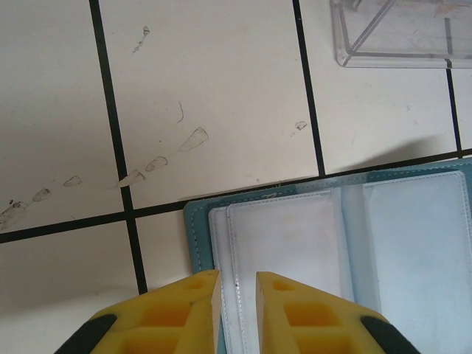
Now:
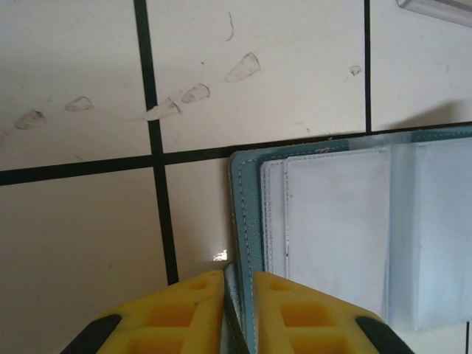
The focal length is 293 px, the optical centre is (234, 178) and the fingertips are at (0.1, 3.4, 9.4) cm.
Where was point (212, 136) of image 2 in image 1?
[171, 193]
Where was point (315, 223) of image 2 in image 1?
[261, 258]
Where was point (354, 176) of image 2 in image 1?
[299, 217]
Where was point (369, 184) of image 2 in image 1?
[315, 223]
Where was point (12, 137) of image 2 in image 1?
[30, 207]
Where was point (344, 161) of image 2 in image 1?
[285, 205]
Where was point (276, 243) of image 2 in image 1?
[226, 275]
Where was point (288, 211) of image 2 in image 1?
[234, 248]
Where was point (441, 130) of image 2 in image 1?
[395, 170]
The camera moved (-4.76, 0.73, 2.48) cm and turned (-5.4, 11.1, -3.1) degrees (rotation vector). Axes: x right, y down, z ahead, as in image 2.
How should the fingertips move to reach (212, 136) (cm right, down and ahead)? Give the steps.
Same point in image 1: (171, 193)
Lens distortion: small
Without the rotation = (171, 193) rotated by (5.4, -11.1, 3.1) degrees = (108, 160)
Parallax in x = 108 - 212 = -104 px
Pixels from centre = 108 - 234 = -126 px
Depth = (focal length * move right - pixels from centre * move ahead) / parallax = (293 * (-4.76) - (-126) * 2.48) / (-104) = (-1394.68 - (-312.48)) / (-104) = -1082.2 / (-104) = 10.4 cm
Right of the camera = (x - centre x) * depth / focal length = (212 - 234) * 10.4 / 293 = -0.8 cm
Down from the camera = (y - centre y) * depth / focal length = (136 - 178) * 10.4 / 293 = -1.5 cm
Offset = (right, down, depth) - fingertips = (-0.8, -1.5, 10.4) - (0.1, 3.4, 9.4) = (-0.9, -4.9, 1.0) cm
Between the fingers? no
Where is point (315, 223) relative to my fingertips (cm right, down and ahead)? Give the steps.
Same point in image 1: (261, 258)
Lens distortion: small
Without the rotation = (261, 258) rotated by (5.4, -11.1, 3.1) degrees = (201, 229)
Parallax in x = 201 - 315 = -114 px
Pixels from centre = 201 - 234 = -33 px
Depth = (focal length * move right - pixels from centre * move ahead) / parallax = (293 * (-4.76) - (-33) * 2.48) / (-114) = (-1394.68 - (-81.84)) / (-114) = -1312.84 / (-114) = 11.5 cm
Right of the camera = (x - centre x) * depth / focal length = (315 - 234) * 11.5 / 293 = 3.2 cm
Down from the camera = (y - centre y) * depth / focal length = (223 - 178) * 11.5 / 293 = 1.8 cm
Offset = (right, down, depth) - fingertips = (3.2, 1.8, 11.5) - (0.1, 3.4, 9.4) = (3.1, -1.6, 2.1) cm
Between the fingers? no
